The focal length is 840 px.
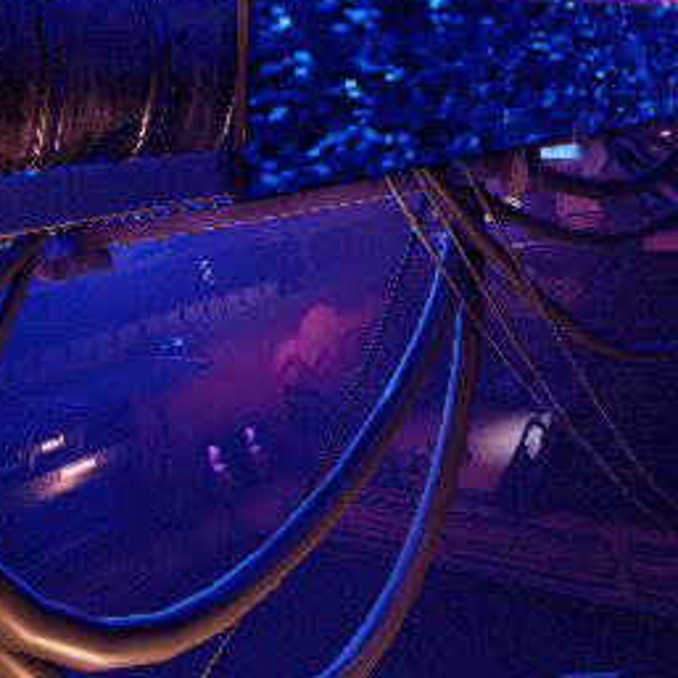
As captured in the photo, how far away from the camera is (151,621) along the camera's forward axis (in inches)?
166

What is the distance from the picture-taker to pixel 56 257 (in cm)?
475

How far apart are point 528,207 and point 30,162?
36351mm

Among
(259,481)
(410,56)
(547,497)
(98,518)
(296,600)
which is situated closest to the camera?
(410,56)

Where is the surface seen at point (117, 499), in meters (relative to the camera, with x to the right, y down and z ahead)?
(-6.91, 4.86, 29.81)

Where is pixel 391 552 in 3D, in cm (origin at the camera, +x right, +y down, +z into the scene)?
(162, 562, 2450)

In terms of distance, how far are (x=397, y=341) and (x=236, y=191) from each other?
34896mm

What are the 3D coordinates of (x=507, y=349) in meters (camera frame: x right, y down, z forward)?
(7.21, 0.27, 35.35)

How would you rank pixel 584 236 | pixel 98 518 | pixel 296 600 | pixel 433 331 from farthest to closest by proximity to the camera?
1. pixel 98 518
2. pixel 296 600
3. pixel 584 236
4. pixel 433 331

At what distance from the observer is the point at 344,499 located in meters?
4.99

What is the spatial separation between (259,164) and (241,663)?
1975 cm

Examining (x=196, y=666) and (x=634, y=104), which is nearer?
(x=634, y=104)

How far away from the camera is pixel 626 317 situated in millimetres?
28396

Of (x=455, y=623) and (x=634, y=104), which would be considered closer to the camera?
(x=634, y=104)

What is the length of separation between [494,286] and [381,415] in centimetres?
3038

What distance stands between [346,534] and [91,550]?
820 centimetres

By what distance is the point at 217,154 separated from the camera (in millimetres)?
3372

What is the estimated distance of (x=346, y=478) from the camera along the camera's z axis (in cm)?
504

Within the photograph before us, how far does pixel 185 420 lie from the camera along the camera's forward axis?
3060 centimetres

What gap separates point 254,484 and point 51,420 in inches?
414

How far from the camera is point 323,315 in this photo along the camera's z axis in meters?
34.9

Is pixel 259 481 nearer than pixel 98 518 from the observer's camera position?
No

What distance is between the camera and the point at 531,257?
109 feet
